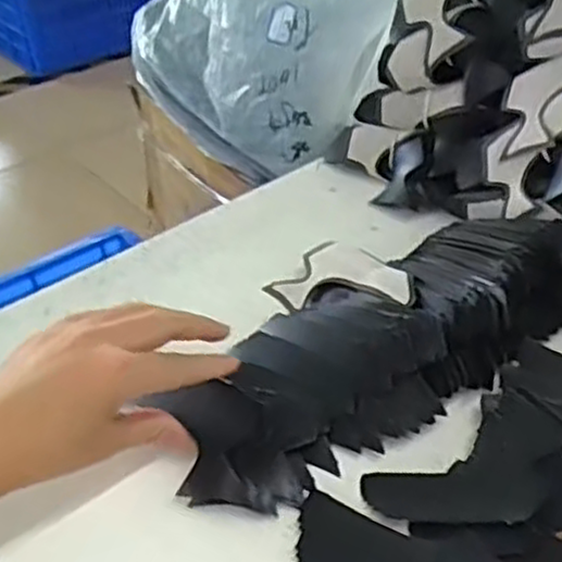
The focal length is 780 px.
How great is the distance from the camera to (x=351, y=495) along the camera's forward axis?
40.8 cm

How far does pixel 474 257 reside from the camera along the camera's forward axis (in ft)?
1.623

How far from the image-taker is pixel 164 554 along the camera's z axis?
0.390m

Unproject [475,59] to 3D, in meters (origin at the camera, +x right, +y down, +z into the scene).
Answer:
(0.136, -0.154, 0.550)

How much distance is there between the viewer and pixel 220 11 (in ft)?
2.621

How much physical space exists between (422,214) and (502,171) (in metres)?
0.074

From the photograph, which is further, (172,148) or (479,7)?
(172,148)

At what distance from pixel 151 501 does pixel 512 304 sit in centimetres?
23.6

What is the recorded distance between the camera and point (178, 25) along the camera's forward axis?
85.5cm

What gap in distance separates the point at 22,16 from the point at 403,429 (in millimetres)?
2187

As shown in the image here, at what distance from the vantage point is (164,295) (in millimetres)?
534

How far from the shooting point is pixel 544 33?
0.504 m

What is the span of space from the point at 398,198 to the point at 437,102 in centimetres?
7.5

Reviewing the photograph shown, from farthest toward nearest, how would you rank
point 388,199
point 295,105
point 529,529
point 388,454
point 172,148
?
point 172,148 → point 295,105 → point 388,199 → point 388,454 → point 529,529

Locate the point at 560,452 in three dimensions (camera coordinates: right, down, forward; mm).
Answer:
(146, 89, 391)

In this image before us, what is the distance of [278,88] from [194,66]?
129mm

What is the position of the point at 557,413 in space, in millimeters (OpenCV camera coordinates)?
(149, 71, 406)

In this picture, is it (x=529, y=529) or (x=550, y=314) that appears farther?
(x=550, y=314)

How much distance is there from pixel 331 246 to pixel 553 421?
0.647 ft

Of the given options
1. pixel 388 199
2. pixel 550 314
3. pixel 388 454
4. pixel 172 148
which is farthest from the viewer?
pixel 172 148

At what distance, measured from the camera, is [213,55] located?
31.82 inches

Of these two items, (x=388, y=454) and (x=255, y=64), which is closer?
(x=388, y=454)

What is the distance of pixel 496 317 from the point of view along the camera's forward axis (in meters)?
0.455
